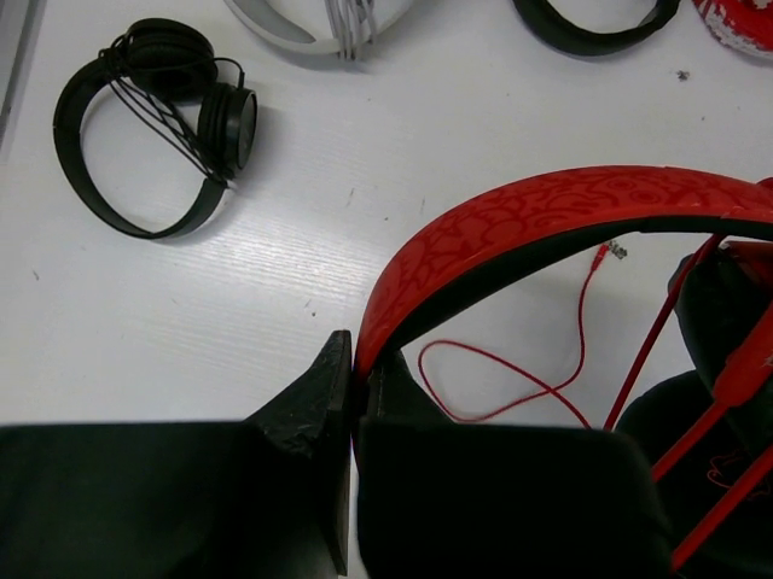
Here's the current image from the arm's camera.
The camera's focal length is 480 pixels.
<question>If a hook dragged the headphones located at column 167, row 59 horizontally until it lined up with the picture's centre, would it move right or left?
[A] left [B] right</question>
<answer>[B]</answer>
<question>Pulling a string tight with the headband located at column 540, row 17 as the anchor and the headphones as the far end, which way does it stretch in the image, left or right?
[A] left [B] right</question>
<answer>[A]</answer>
